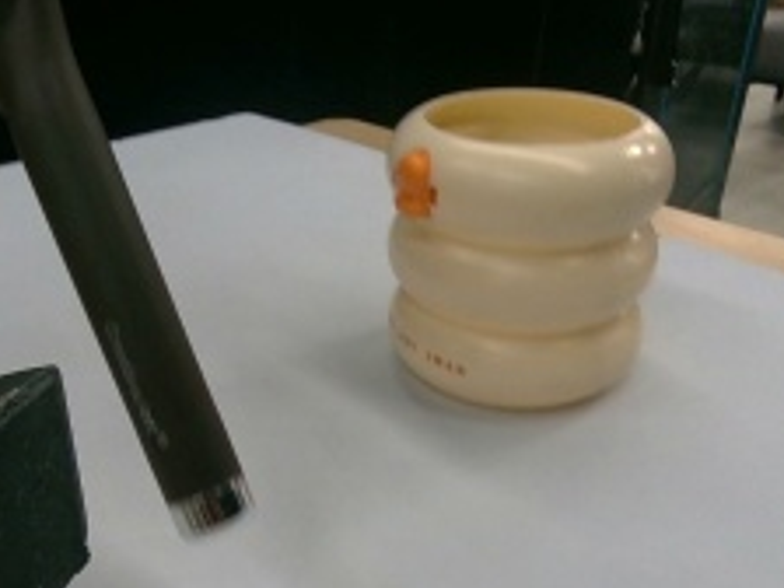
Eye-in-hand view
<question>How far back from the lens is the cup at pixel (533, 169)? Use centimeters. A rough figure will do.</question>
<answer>24 cm</answer>
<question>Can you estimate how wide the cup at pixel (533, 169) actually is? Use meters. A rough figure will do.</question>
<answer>0.10 m</answer>
